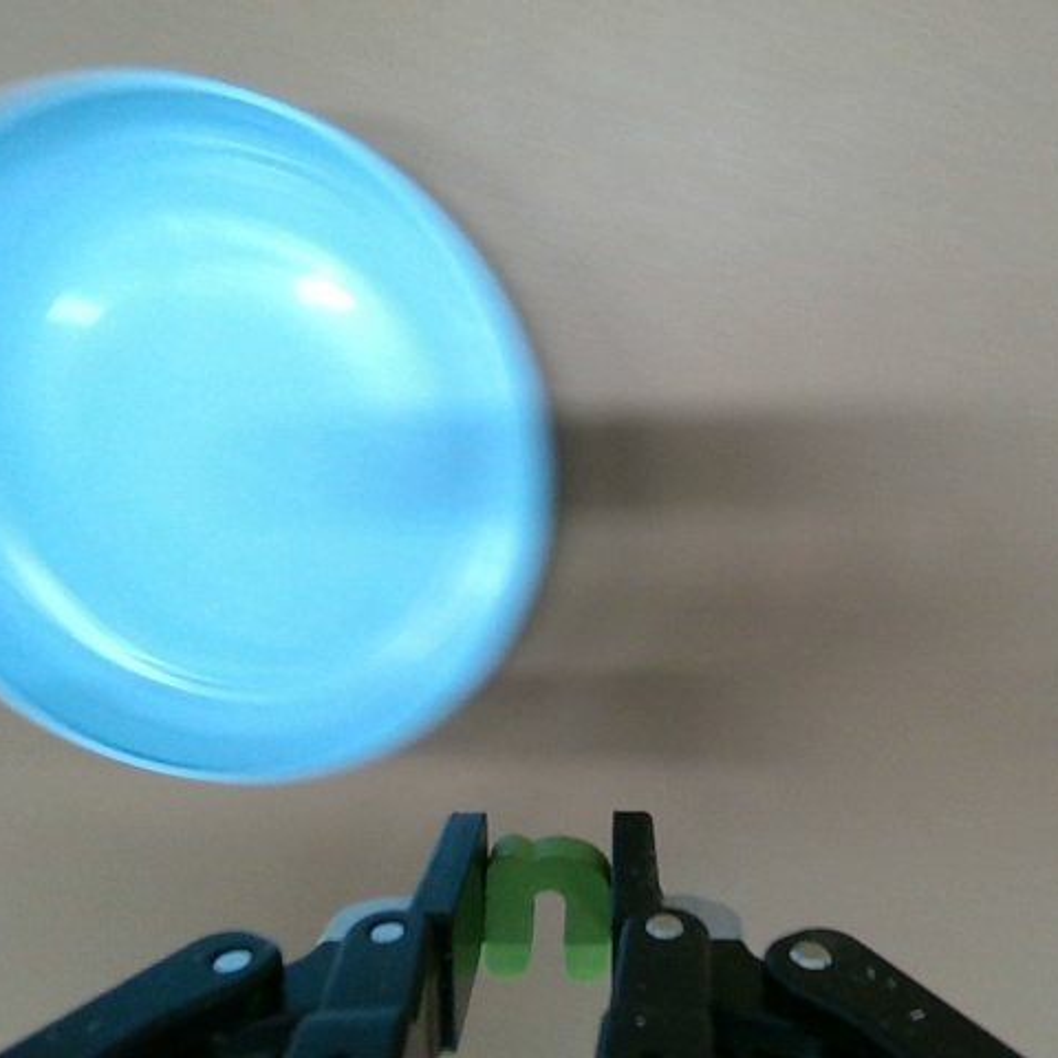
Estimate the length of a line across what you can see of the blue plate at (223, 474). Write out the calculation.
Real span: about 19.6 cm
Edge pixels: (220, 84), (220, 779)
Apparent span = 779 - 84 = 695 px
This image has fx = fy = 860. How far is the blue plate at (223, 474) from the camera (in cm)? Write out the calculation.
Distance from the camera = focal length * real span / apparent span = 860 * 19.6 / 695 = 24.3 cm
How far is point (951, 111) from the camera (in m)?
0.23
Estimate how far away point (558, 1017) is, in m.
0.31
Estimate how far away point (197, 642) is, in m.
0.27
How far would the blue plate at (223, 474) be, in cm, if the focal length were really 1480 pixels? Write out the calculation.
Distance from the camera = focal length * real span / apparent span = 1480 * 19.6 / 695 = 41.7 cm
